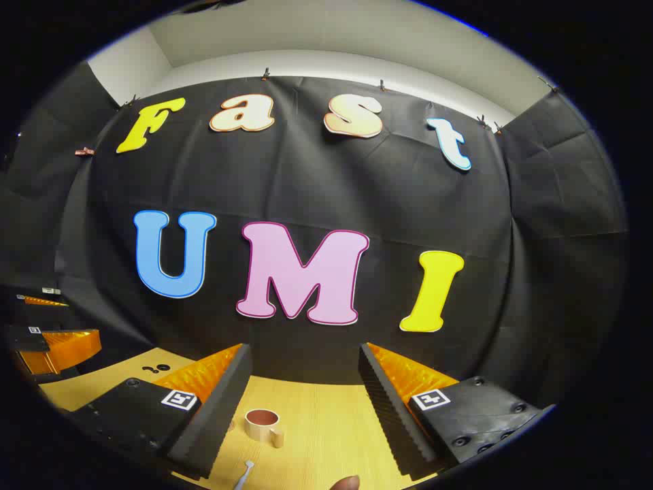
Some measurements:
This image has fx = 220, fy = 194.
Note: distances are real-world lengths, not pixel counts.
- How long would a straight line from the spot at pixel 427,117 to the spot at pixel 122,202 be?
- around 48.3 in
- How long would a straight line from the spot at pixel 460,280 to the spot at pixel 300,290 be?
- around 19.9 in
- How long would a straight line from the spot at pixel 413,231 to the spot at pixel 194,293 be?
- around 26.8 in
- the depth at the spot at pixel 427,117?
- around 27.5 in
- the depth at the spot at pixel 122,202?
- around 19.2 in
- Camera-to-spot at pixel 300,290 range?
- around 22.4 in
